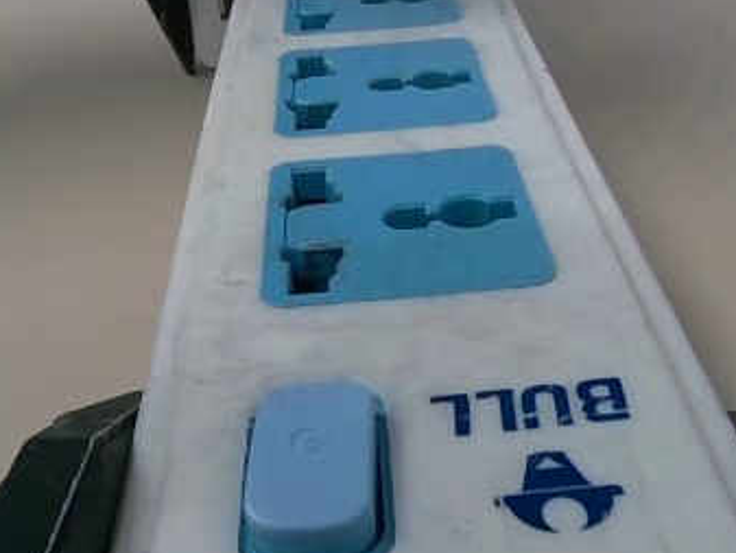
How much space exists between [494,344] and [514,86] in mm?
67

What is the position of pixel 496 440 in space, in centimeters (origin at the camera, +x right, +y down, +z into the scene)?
(1.1, 1.4, 7.3)

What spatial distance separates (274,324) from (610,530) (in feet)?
0.131

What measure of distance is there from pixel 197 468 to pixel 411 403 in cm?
2.0

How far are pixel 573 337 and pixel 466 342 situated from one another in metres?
0.010

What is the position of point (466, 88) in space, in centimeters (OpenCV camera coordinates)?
(1.6, -3.0, 13.9)

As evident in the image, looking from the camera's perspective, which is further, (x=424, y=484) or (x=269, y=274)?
(x=269, y=274)

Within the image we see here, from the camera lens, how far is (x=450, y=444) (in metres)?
0.073

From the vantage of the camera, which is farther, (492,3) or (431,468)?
(492,3)

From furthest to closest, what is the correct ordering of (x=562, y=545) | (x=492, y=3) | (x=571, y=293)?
(x=492, y=3)
(x=571, y=293)
(x=562, y=545)

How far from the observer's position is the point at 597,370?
79 millimetres

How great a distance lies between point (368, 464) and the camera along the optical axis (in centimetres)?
6.8

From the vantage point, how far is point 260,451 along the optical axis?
2.75 inches

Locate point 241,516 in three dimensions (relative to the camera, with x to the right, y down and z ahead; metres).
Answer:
(-0.010, 0.019, 0.068)

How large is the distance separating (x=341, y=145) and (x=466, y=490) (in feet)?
0.221

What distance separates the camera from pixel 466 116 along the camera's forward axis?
0.131 meters

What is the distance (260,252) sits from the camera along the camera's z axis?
0.102 metres

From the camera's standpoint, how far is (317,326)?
8.8 centimetres

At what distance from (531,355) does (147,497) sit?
0.123 feet

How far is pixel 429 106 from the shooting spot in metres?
0.135

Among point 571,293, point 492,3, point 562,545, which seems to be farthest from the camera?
point 492,3

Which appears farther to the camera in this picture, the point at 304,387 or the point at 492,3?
the point at 492,3

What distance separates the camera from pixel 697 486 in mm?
68
